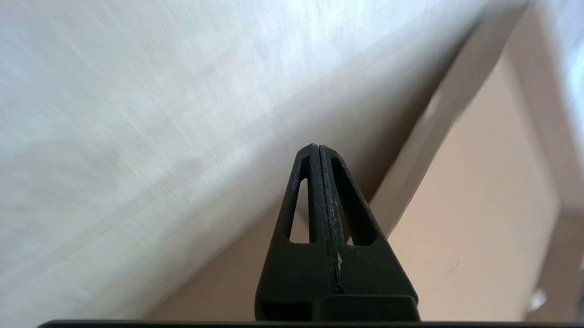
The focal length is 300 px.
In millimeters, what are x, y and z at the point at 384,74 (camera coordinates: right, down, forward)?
(97, -97, 309)

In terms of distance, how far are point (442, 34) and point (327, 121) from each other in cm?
16.2

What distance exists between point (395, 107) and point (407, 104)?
0.017 metres

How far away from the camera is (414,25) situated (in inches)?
11.64

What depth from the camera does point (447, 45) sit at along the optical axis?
0.327 meters

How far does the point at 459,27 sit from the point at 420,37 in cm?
5.6

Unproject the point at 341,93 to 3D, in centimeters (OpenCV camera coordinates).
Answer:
(4.8, -7.2, 28.7)

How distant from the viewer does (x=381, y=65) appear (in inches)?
11.84

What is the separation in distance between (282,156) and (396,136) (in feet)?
0.484

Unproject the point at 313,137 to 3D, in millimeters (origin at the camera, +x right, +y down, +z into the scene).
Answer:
(23, -31, 303)

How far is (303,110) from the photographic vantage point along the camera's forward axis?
0.276 meters

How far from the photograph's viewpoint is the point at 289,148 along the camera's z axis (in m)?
0.296

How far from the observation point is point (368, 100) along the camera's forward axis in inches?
12.28

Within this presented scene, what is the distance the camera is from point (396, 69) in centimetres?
31.2

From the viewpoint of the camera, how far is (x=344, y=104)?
0.297 meters

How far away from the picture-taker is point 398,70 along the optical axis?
314mm
